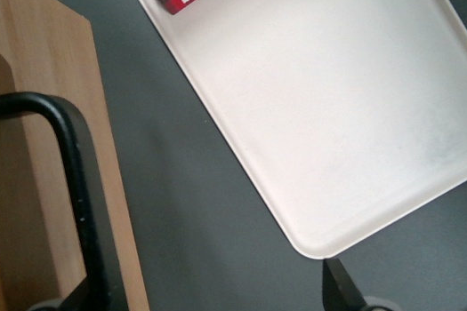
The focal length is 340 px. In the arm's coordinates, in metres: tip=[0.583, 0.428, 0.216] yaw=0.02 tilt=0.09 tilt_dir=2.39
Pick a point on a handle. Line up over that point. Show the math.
Handle: at (76, 201)
Going straight down, the gripper lands at: (246, 180)
Gap right in the image ~ -0.042 m
Gap up in the image ~ 0.039 m, ignoring height (the point only appears below the landing spot because of the viewpoint)
Image right, in the arm's axes = (cos(yaw), sin(yaw)) = (cos(0.02), sin(0.02)) = (1.000, 0.020)
Image up, in the arm's axes = (-sin(yaw), cos(yaw)) = (-0.020, 1.000)
Move = gap right * image right + gap up * image up = -0.042 * (1.000, 0.020) + 0.039 * (-0.020, 1.000) = (-0.043, 0.038) m
Target = tip + move = (0.583, 0.428) + (-0.043, 0.038) = (0.540, 0.466) m
Distance to move = sqrt((-0.043)**2 + 0.038**2) = 0.057 m
Already lined up (within 0.02 m)? 0.057 >= 0.02, so no
